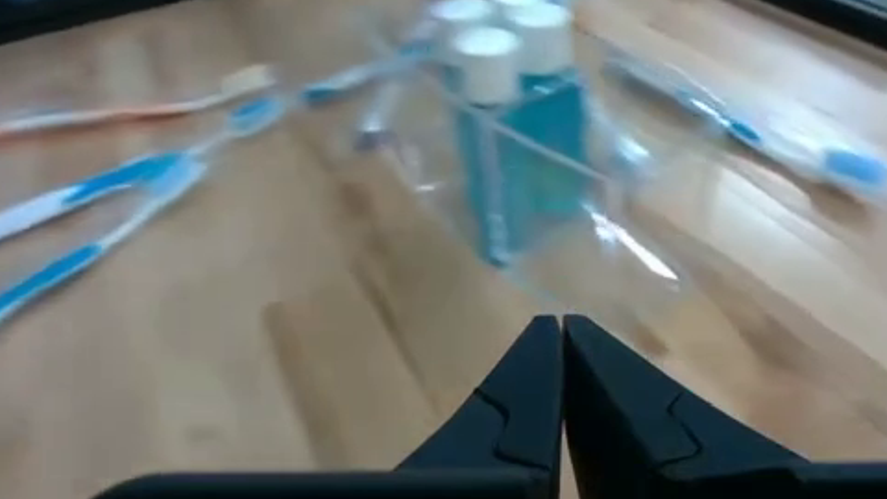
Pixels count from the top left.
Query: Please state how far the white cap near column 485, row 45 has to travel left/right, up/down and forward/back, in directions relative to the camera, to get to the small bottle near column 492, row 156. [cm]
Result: 0.2 to the right; 3.8 down; 1.8 forward
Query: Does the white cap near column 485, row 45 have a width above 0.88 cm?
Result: yes
